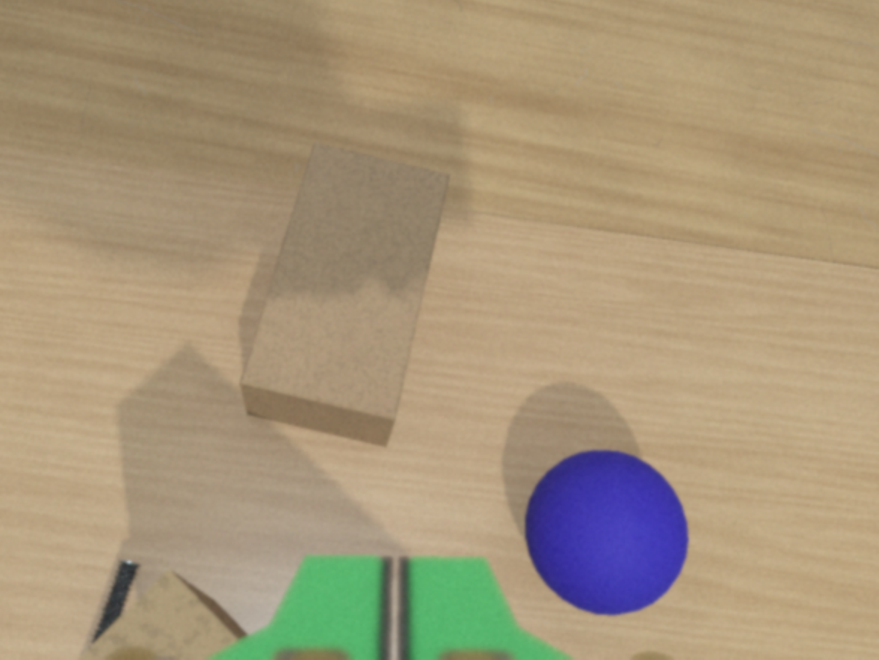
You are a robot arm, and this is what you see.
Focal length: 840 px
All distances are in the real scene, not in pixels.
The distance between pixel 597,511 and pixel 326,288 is 8.6 cm.
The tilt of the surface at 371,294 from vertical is 90°.
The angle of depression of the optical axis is 67°.
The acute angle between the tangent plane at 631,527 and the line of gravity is 82°.
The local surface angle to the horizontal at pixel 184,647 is 0°.
